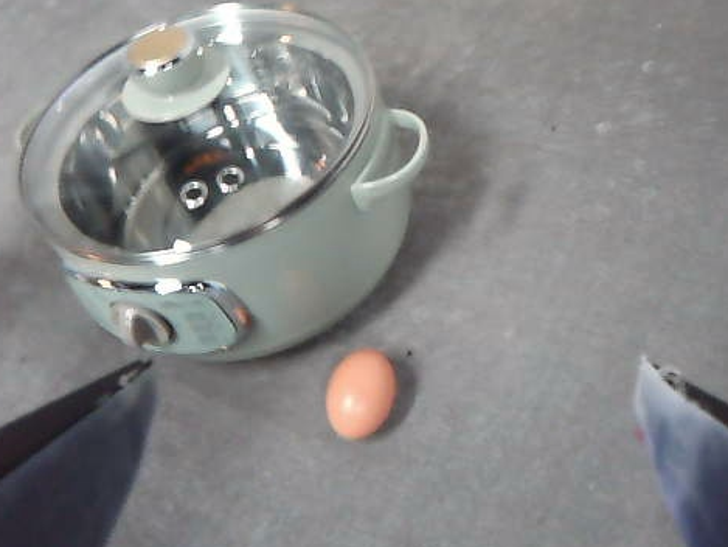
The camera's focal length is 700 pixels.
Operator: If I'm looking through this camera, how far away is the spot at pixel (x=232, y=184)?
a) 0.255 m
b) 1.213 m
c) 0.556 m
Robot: c
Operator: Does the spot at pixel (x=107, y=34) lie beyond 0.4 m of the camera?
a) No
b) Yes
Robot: b
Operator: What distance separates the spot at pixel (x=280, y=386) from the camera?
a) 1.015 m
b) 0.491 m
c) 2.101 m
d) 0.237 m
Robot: b
